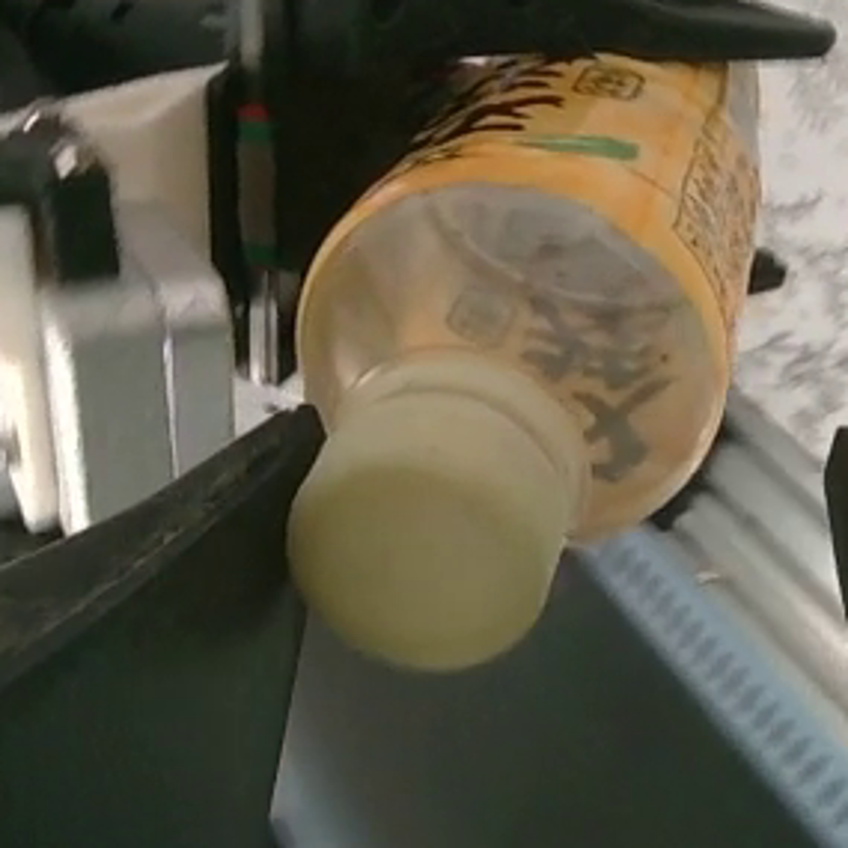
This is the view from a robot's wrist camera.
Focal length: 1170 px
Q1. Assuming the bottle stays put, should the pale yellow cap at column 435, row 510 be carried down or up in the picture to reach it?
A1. up

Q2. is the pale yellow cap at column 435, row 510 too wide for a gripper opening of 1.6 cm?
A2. yes

